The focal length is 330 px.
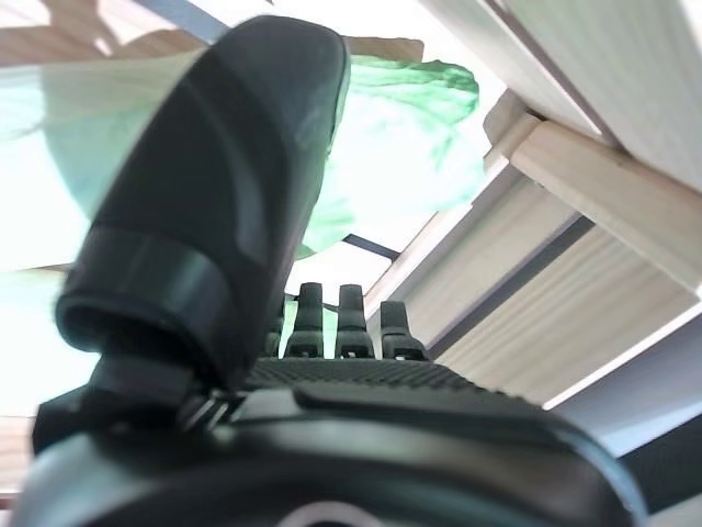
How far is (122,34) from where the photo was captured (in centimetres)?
15.4

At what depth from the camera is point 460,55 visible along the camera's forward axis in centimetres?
19.0

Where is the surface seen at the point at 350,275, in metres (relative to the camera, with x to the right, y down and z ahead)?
(0.025, 0.010, 0.297)

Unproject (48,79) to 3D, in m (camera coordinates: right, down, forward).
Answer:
(-0.129, -0.087, 0.157)

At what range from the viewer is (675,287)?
16.4cm

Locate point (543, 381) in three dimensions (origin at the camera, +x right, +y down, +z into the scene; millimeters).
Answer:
(137, 73, 208)

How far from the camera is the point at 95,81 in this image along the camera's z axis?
6.15 inches

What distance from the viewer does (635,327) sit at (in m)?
0.177

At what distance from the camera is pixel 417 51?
18.9 centimetres

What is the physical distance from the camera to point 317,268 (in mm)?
283

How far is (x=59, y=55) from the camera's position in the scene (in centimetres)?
15.4

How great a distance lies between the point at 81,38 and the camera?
0.152m
